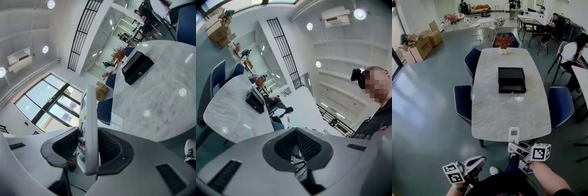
<question>I want to know how far the spot at pixel (47, 89) is from the camera.
[A] 9.5m [B] 1.9m [C] 3.3m [D] 5.6m</question>
<answer>C</answer>
<question>Depth reading at the spot at pixel (48, 69)?
[A] 8.1m [B] 3.6m [C] 2.4m [D] 5.4m</question>
<answer>B</answer>
<question>Distance of the spot at pixel (101, 50) from the lens?
[A] 10.7m [B] 1.1m [C] 5.0m [D] 2.3m</question>
<answer>C</answer>
<question>Determine whether the remote control at (89, 129) is positioned at a distance of less than 0.06m from the camera.
[A] Yes [B] No</question>
<answer>B</answer>
<question>Could you check if the spot at pixel (112, 109) is closer to the camera than 1m?
[A] Yes [B] No</question>
<answer>A</answer>
<question>What depth would a depth sensor at the camera report for the spot at pixel (43, 111)?
[A] 4.3m [B] 1.6m [C] 1.0m [D] 2.6m</question>
<answer>D</answer>
<question>Along the viewing direction, how far away is the spot at pixel (88, 57)?
[A] 4.2m [B] 1.6m [C] 6.8m [D] 2.5m</question>
<answer>A</answer>
